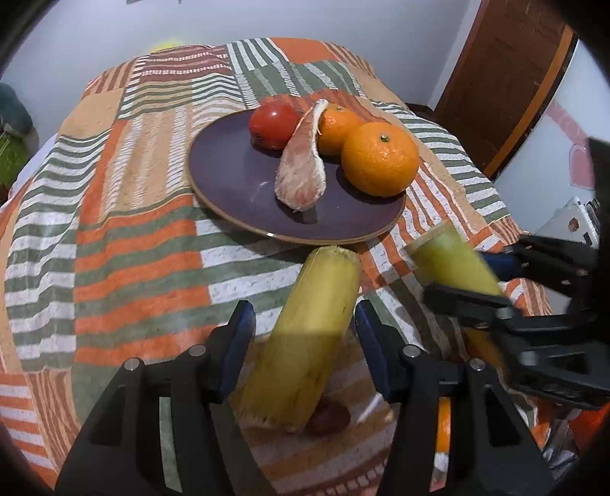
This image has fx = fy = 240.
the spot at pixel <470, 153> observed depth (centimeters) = 152.2
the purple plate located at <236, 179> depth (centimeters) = 17.2
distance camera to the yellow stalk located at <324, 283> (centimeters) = 12.1
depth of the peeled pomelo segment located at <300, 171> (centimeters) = 14.9
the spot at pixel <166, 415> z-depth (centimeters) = 8.7
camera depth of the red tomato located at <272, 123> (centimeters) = 18.1
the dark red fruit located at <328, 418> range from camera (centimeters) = 9.9
